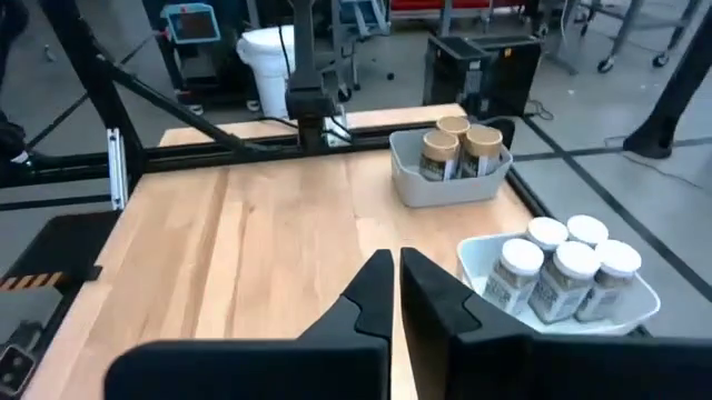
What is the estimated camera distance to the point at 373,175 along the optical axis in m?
0.722

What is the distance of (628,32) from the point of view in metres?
3.367

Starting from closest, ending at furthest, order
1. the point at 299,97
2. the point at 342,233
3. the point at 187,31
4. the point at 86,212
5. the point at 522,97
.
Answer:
the point at 342,233 < the point at 299,97 < the point at 86,212 < the point at 187,31 < the point at 522,97

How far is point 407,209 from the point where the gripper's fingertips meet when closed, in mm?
536

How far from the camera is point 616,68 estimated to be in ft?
11.109

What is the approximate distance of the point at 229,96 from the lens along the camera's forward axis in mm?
2743

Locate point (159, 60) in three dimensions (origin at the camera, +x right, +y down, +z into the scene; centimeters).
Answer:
(-185.8, -132.7, 334.9)

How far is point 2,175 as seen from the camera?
702mm

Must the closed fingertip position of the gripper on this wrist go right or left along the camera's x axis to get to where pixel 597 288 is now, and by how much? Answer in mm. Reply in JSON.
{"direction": "right", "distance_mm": 268}

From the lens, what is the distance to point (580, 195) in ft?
6.470

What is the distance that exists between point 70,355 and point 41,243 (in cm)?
175.3

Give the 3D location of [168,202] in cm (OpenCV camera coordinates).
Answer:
(-35.3, 0.1, 66.9)

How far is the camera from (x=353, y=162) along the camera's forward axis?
755mm

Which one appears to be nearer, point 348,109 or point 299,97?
point 299,97

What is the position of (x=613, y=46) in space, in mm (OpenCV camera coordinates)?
(2522, -1541, 3520)

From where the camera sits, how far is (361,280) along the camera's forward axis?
0.266ft

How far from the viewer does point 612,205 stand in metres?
1.902

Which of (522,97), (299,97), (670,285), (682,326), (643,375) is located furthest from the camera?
(522,97)

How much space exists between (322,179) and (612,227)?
1.716m

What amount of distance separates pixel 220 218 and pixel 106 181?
398 mm

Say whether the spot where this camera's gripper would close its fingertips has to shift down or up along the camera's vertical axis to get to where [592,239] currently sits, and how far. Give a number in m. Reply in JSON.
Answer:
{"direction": "down", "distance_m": 0.026}

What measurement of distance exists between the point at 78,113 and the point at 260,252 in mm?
3196

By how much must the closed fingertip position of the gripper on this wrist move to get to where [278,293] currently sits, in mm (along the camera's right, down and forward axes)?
(-123, 112, 400)

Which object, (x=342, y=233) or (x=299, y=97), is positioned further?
(x=299, y=97)

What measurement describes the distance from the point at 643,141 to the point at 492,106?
0.941 meters

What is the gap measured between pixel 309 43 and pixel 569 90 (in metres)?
3.059

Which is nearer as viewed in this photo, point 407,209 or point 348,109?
point 407,209
